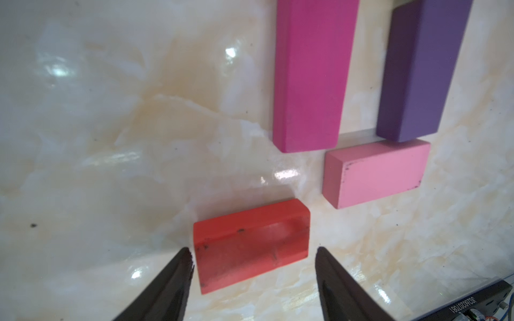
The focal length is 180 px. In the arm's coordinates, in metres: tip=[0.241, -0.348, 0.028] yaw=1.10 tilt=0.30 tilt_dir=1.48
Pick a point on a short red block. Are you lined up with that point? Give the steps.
Short red block: pixel (250, 245)
Going straight down, the gripper lands at: (254, 258)
Offset right in the image: about -0.003 m
Offset up in the image: about 0.011 m
Image right, in the arm's axes = (cos(yaw), sin(yaw)) = (cos(1.10), sin(1.10)) = (0.454, 0.891)
Image up, in the arm's axes = (-sin(yaw), cos(yaw)) = (-0.891, 0.454)
Move = offset right * image right + offset up * image up = -0.003 * (0.454, 0.891) + 0.011 * (-0.891, 0.454) = (-0.011, 0.002) m
Target = tip + move = (0.241, -0.348) + (-0.011, 0.002) = (0.230, -0.346) m
Distance to move = sqrt((-0.011)^2 + 0.002^2) = 0.011 m
Lined up (within 0.02 m)? 0.011 < 0.02, so yes
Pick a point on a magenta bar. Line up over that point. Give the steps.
Magenta bar: pixel (311, 75)
Going straight down, the gripper lands at: (254, 258)
Offset right in the image: about 0.023 m
Offset up in the image: about 0.085 m
Image right, in the arm's axes = (cos(yaw), sin(yaw)) = (cos(1.10), sin(1.10)) = (0.454, 0.891)
Image up, in the arm's axes = (-sin(yaw), cos(yaw)) = (-0.891, 0.454)
Move = offset right * image right + offset up * image up = 0.023 * (0.454, 0.891) + 0.085 * (-0.891, 0.454) = (-0.065, 0.059) m
Target = tip + move = (0.241, -0.348) + (-0.065, 0.059) = (0.176, -0.289) m
Distance to move = sqrt((-0.065)^2 + 0.059^2) = 0.088 m
Lined up to begin with (within 0.02 m)? 0.088 >= 0.02, so no
